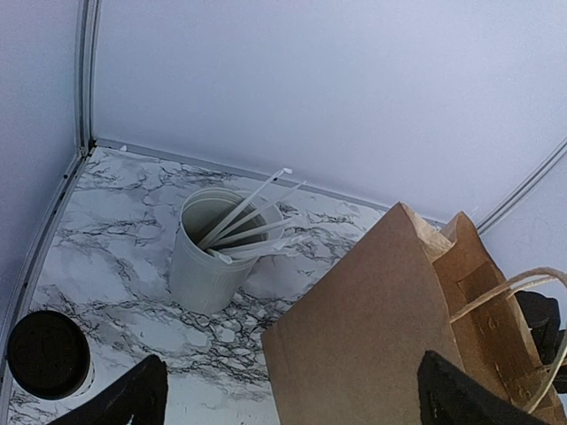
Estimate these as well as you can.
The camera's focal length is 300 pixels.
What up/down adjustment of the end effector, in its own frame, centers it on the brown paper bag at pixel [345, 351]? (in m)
down by 0.117 m
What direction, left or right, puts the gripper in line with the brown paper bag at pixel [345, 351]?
right
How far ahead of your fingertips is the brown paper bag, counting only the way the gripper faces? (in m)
approx. 0.106 m
